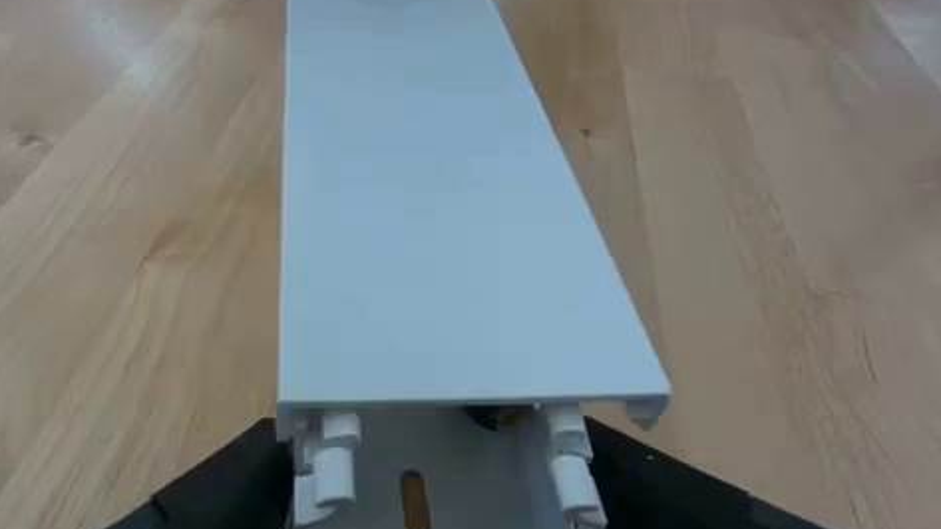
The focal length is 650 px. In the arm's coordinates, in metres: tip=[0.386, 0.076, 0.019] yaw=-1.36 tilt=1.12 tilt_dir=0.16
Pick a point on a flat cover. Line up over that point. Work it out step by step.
Flat cover: pixel (432, 209)
Going straight down, the gripper lands at: (435, 447)
Error right in the picture ≈ -0.003 m
Error up in the picture ≈ 0.022 m
Picture right, in the arm's axes = (cos(yaw), sin(yaw)) = (cos(-1.36), sin(-1.36)) = (0.209, -0.978)
Picture up, in the arm's axes = (-sin(yaw), cos(yaw)) = (0.978, 0.209)
Move = error right × picture right + error up × picture up = -0.003 × (0.209, -0.978) + 0.022 × (0.978, 0.209) = (0.021, 0.008) m
New position = tip + move = (0.386, 0.076) + (0.021, 0.008) = (0.407, 0.084) m
Distance to move = √(0.021² + 0.008²) = 0.022 m
Lined up already (within 0.02 m)? 0.022 ≥ 0.02, so no
